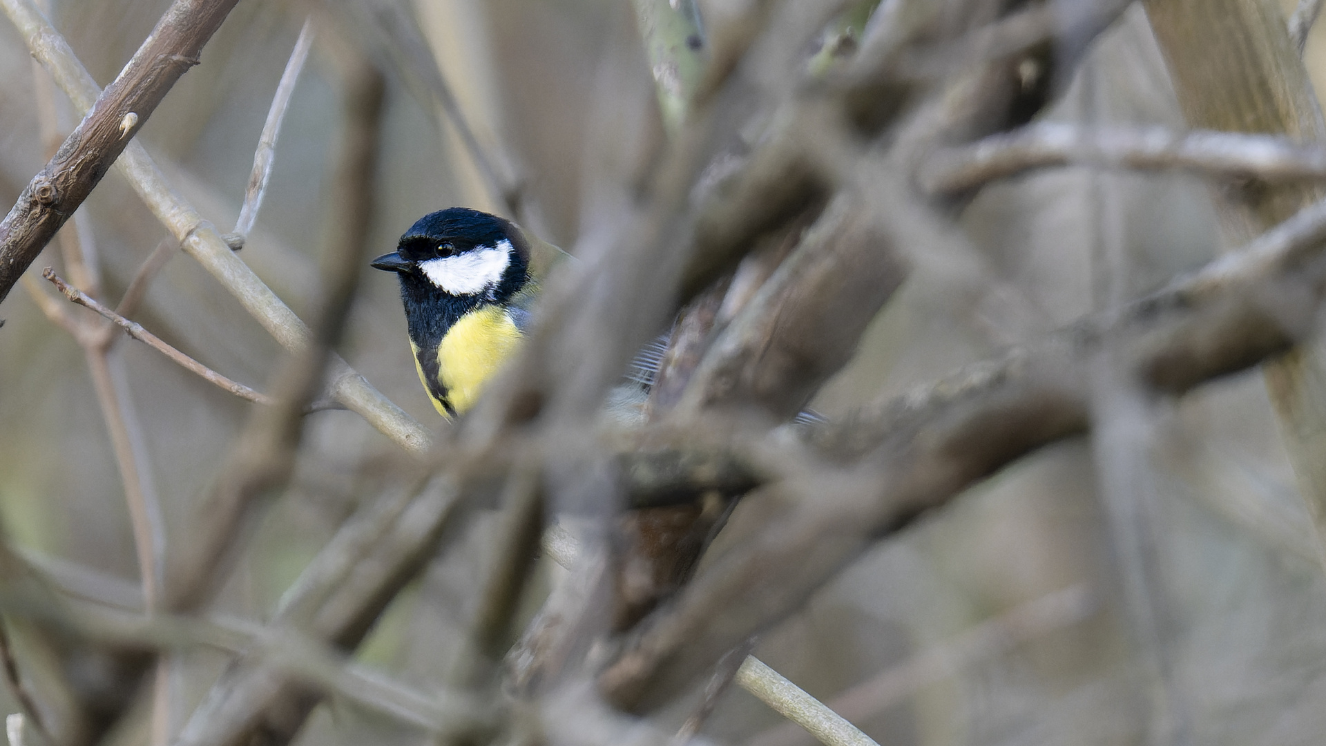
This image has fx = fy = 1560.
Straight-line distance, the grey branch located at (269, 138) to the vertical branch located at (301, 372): 17.1cm.
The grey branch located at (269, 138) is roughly 0.5cm across.
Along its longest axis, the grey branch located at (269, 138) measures 7.6cm.
